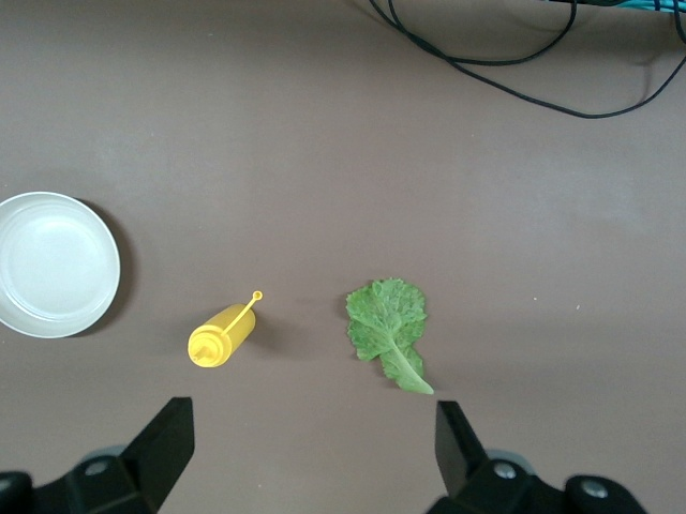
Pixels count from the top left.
Q1. How far from the green lettuce leaf @ (388, 327) is the cream plate @ (54, 265)?
A1. 47.3 centimetres.

Q2. How far from the yellow squeeze bottle @ (221, 337) is the point at (613, 229)?
A2. 55.2 centimetres.

Q3. How far from the point at (627, 387) is the point at (292, 393)?
A3. 49.6 centimetres.

Q4. How far from the point at (652, 251) is the point at (294, 159)?
A4. 52.9 centimetres.

